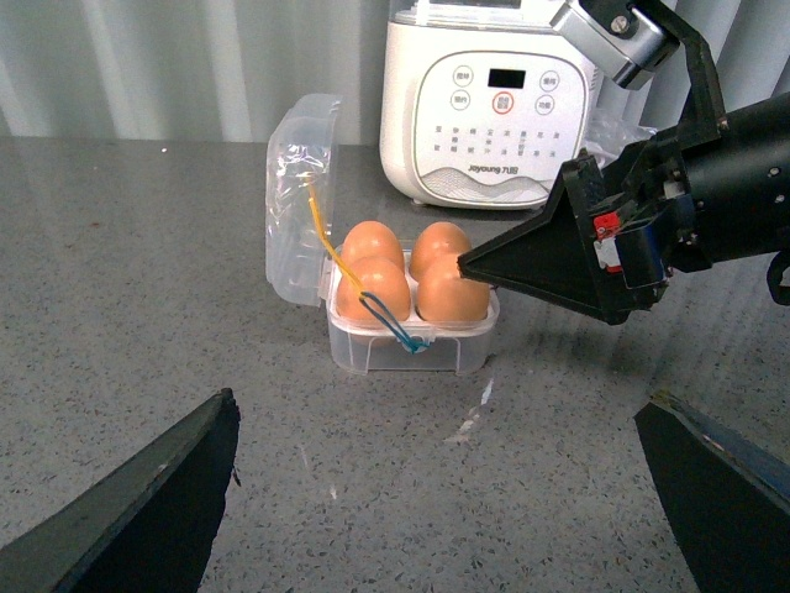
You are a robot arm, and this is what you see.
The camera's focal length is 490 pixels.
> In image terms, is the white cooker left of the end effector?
nope
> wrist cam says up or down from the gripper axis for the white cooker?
up
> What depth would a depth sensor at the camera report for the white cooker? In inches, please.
about 16.3 in
